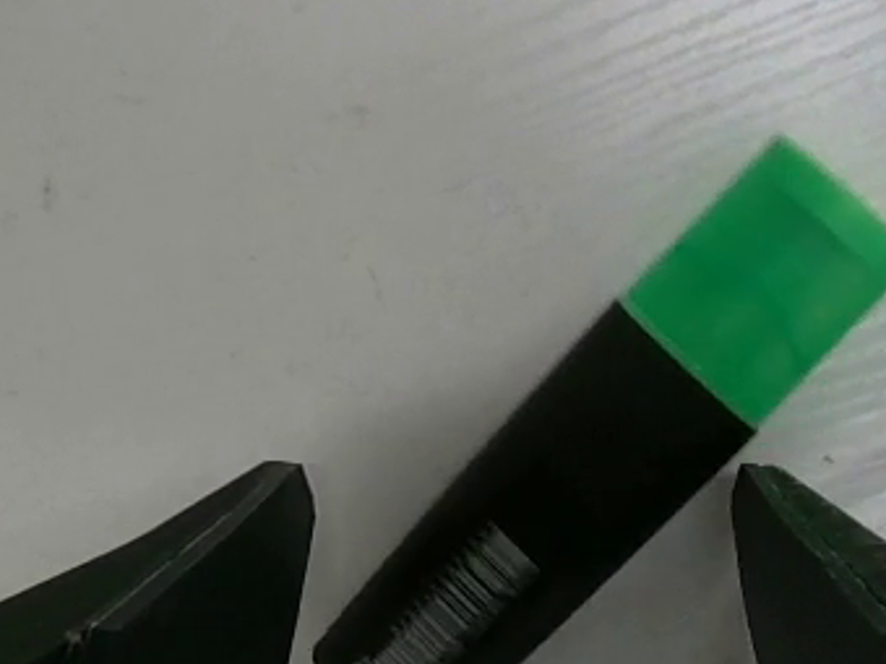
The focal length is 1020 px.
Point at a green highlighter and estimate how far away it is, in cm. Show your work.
Position in the image: (603, 438)
Edge pixels: (536, 388), (670, 519)
Size in the image = sqrt((670 - 536)^2 + (519 - 388)^2) = 187 px
Physical size ≈ 2.7 cm
Distance = focal length * physical size / size in the image = 1020 * 2.7 / 187 = 14.7 cm
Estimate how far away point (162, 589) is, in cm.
9.6
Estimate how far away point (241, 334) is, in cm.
15.8
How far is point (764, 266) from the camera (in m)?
0.14
